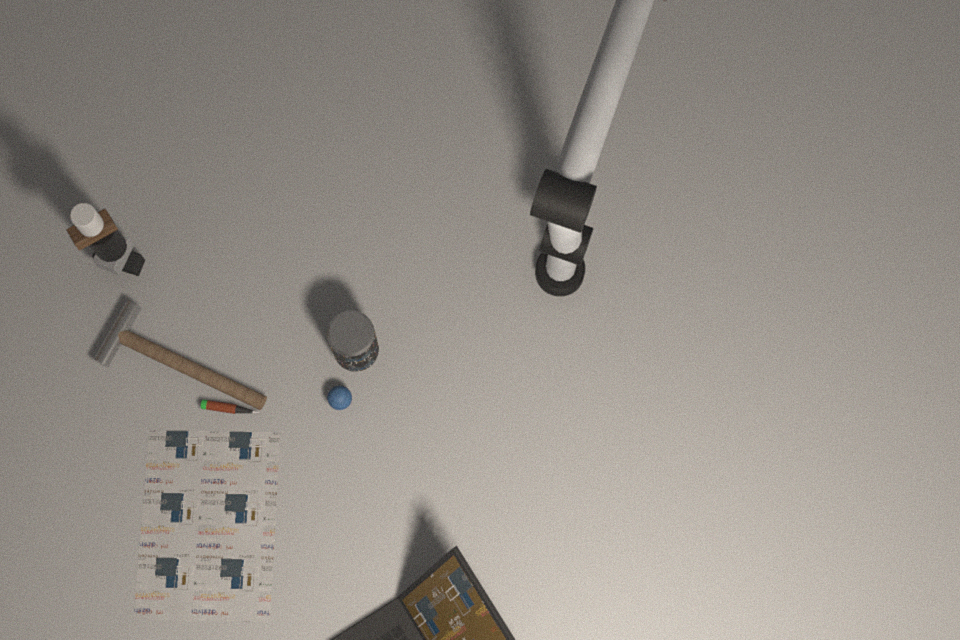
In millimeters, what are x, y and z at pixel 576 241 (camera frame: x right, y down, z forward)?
(139, -113, 1974)

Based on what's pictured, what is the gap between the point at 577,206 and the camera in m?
1.672

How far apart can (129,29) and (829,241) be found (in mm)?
1253

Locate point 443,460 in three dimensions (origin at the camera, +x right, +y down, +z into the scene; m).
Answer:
(-0.058, 0.224, 2.176)

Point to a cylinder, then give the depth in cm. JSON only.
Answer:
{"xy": [86, 219], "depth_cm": 204.4}

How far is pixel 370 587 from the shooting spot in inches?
83.56

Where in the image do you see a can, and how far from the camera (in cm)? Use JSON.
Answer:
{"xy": [353, 340], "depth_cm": 211.5}

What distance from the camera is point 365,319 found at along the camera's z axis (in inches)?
83.64

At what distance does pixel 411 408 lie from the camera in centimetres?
219.9

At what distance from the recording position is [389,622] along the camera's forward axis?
2096 mm

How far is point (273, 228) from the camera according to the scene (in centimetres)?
228.0

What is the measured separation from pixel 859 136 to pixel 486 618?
1.048 metres

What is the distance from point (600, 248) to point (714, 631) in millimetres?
642

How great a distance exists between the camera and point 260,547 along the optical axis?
7.014 ft

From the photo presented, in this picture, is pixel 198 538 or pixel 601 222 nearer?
pixel 198 538

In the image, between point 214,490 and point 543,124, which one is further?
point 543,124

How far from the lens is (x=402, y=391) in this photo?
2206 mm

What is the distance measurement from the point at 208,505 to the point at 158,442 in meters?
0.132
